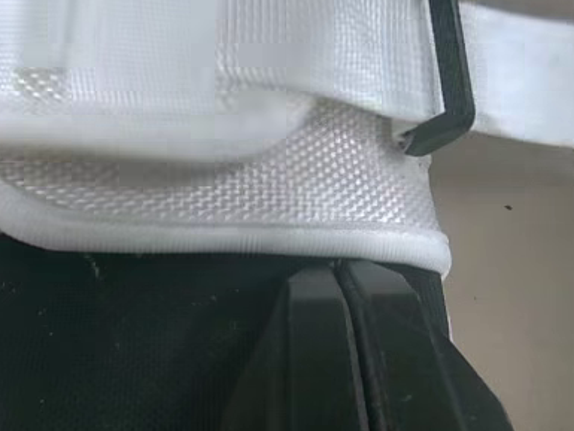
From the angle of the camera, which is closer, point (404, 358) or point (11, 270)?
point (404, 358)

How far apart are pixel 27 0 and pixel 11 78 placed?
1.2 centimetres

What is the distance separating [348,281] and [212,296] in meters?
0.024

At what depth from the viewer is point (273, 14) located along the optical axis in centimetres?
9.4

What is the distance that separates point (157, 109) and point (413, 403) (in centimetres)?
5.4

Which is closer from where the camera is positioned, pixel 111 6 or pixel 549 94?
pixel 111 6

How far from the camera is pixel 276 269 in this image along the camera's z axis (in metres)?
0.095

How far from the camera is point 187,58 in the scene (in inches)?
3.38

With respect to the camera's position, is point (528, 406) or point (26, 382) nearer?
point (26, 382)

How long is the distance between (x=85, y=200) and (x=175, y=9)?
31 mm

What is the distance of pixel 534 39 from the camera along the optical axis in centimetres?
11.9

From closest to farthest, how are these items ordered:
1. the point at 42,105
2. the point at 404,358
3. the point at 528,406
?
the point at 404,358 < the point at 42,105 < the point at 528,406

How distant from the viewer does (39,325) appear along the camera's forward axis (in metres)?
0.091

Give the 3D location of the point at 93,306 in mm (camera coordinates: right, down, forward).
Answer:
(-30, 14, 92)

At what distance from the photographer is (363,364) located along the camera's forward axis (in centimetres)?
6.4

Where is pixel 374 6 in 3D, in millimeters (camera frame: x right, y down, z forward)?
(16, -37, 108)

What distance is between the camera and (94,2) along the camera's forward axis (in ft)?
0.283

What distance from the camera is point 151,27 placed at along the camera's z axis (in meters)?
0.086

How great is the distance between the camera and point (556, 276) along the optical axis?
5.48 inches

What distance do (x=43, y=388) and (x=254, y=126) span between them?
51 millimetres

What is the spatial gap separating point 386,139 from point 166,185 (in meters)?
0.041

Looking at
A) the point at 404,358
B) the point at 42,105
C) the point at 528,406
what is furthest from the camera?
the point at 528,406

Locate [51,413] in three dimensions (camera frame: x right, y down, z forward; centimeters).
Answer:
(-3.5, 2.9, 8.4)
